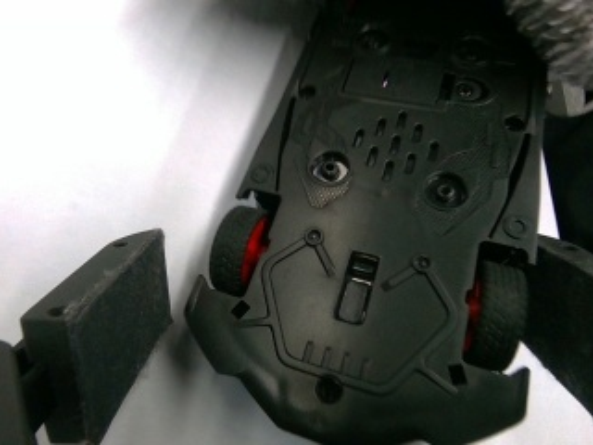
viewer distance to the black toy car near [380, 230] (centimeters): 8
the spot at pixel [575, 364] → the black toy car near [380, 230] length (centimeters): 5
depth excess of the spot at pixel [97, 132] over the spot at pixel [575, 364] (centimeters): 4
the spot at pixel [497, 127] depth (from camera) (centimeters): 9
lens-to-spot at pixel [551, 34] distance (centimeters): 11
the spot at pixel [169, 227] depth value (centimeters): 11
